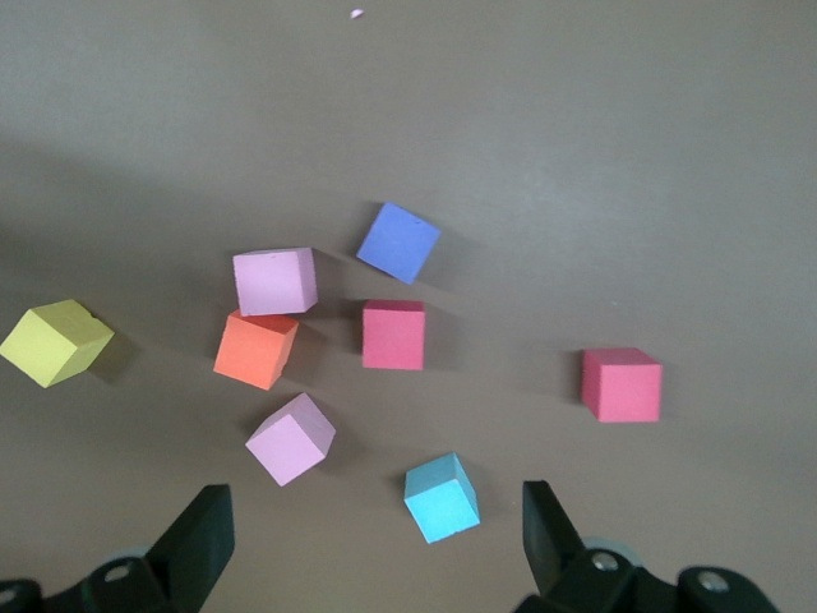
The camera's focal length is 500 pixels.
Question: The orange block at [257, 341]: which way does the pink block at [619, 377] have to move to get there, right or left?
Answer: left

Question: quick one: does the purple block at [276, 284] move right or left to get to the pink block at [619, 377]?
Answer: right

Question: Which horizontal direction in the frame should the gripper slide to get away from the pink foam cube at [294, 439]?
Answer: right

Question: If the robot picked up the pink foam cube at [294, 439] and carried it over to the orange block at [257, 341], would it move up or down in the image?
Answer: up

